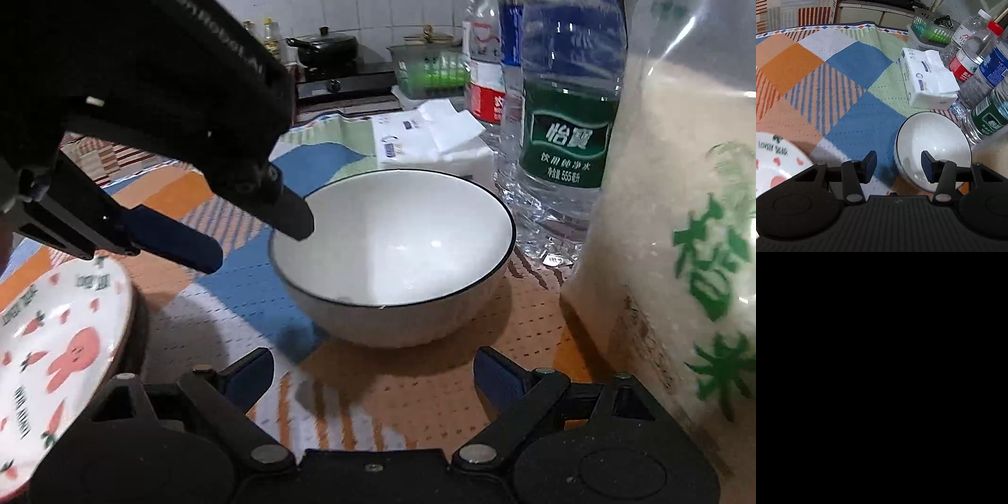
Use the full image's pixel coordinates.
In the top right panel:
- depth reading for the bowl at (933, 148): 23.5 centimeters
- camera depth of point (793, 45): 30.8 centimeters
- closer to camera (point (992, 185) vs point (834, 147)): Point (992, 185)
